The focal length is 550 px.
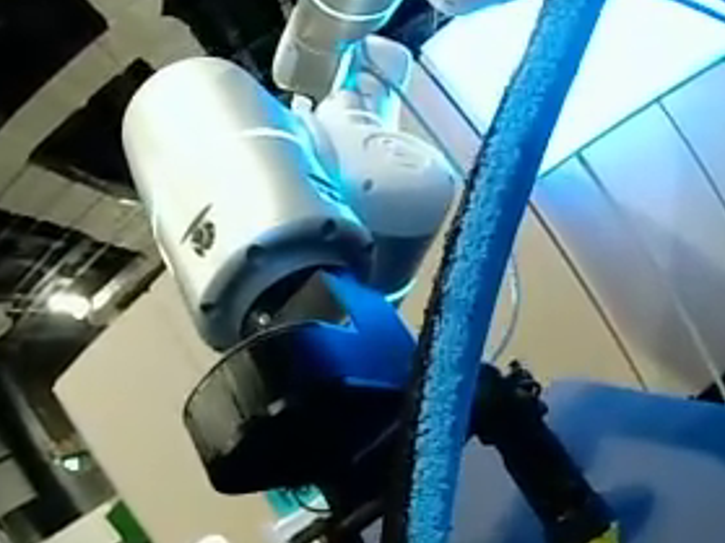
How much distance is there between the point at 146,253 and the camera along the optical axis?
6.75 metres

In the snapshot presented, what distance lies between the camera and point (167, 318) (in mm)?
2479

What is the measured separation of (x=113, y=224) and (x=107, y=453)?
14.665ft

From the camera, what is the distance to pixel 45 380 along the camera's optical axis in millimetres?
6506

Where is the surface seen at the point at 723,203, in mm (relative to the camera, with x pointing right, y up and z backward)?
(1521, 391, -2013)

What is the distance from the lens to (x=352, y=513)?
0.726 ft

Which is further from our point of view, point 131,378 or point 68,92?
point 68,92

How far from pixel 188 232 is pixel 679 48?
5.960 feet

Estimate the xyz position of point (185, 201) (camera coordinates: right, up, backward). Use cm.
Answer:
(-8.7, 3.8, -26.4)

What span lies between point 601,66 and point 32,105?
5.15 metres

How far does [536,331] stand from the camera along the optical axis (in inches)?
80.32

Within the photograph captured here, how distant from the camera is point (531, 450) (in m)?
0.18

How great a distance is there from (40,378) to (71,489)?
1.56 metres

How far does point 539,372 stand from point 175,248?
1.97 meters

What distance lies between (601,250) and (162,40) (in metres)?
4.79

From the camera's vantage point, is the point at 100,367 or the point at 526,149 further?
the point at 100,367

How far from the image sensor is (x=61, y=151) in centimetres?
543.4

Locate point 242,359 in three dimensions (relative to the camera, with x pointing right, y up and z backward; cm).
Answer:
(-3.8, -2.6, -16.8)

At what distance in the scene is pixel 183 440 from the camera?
2.44 metres

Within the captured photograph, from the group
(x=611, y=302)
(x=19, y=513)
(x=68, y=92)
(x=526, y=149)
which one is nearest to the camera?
(x=526, y=149)

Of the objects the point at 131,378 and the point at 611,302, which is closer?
the point at 611,302

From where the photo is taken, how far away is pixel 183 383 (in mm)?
2453

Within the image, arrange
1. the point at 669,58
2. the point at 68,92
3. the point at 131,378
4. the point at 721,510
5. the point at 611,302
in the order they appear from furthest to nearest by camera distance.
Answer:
the point at 68,92 > the point at 131,378 > the point at 611,302 > the point at 669,58 > the point at 721,510
